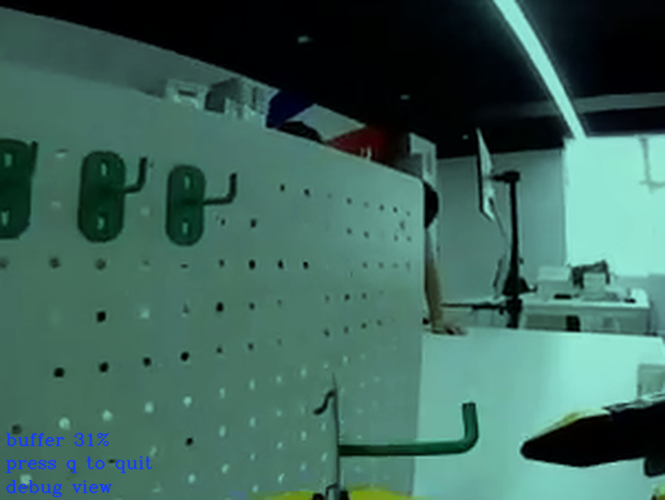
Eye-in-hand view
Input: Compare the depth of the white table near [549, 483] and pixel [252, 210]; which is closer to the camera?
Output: pixel [252, 210]
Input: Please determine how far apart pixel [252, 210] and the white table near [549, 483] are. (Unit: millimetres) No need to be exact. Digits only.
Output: 514
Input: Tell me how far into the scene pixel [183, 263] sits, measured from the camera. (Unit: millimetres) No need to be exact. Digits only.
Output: 249
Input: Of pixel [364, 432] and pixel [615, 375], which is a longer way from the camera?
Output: pixel [615, 375]
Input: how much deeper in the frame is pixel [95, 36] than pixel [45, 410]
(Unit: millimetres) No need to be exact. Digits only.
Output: 2351
